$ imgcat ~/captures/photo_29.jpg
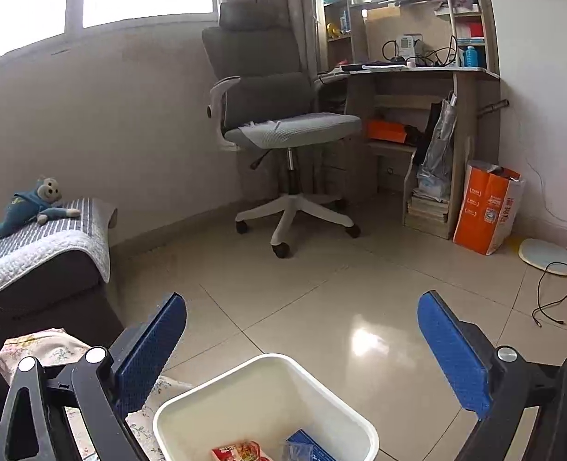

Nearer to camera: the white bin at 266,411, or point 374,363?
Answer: the white bin at 266,411
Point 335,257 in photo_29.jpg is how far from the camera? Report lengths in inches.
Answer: 42.0 inches
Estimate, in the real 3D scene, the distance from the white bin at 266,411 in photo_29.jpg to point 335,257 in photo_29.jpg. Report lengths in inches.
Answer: 28.9 inches
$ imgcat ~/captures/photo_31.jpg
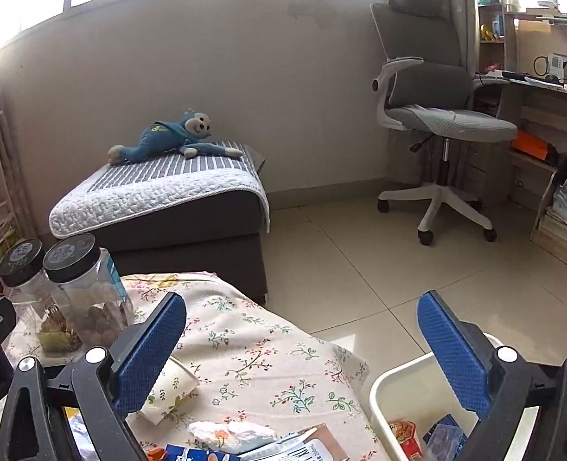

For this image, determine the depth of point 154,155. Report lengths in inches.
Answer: 33.0 inches
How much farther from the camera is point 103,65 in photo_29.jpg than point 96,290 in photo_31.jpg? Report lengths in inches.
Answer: 23.0 inches
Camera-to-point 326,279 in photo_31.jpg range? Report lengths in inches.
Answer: 35.1 inches
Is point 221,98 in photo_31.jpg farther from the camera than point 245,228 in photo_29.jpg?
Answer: nope
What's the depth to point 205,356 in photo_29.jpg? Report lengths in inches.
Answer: 27.8 inches
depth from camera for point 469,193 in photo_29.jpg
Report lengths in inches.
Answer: 35.5 inches
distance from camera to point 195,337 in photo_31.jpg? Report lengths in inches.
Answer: 14.5 inches
